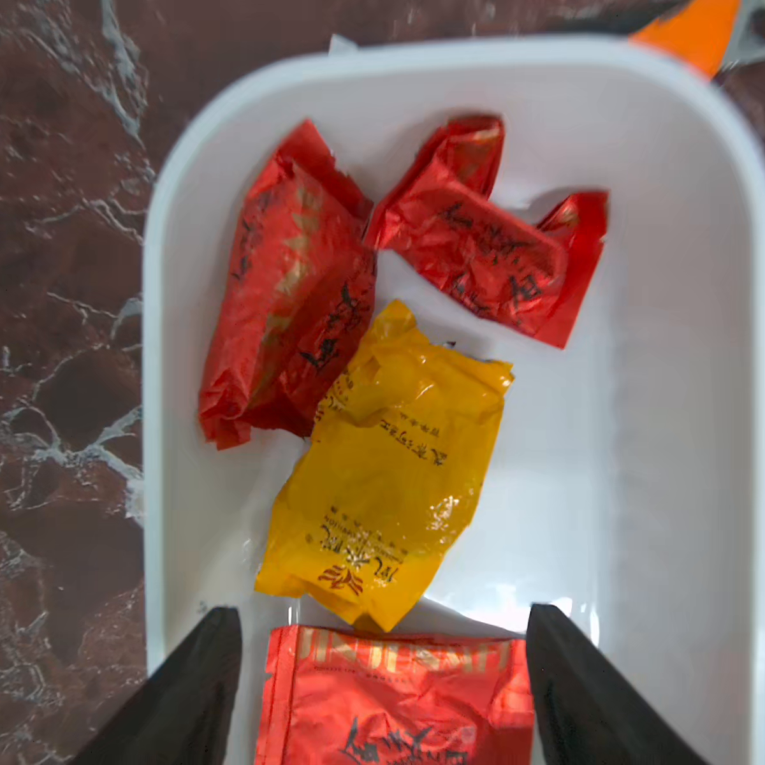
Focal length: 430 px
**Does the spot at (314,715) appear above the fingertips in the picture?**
No.

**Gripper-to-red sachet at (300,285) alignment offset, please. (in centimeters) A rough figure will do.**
2 centimeters to the left, then 5 centimeters up.

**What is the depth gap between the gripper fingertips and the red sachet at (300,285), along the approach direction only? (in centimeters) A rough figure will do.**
7 centimeters.

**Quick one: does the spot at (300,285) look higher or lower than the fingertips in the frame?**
Higher.

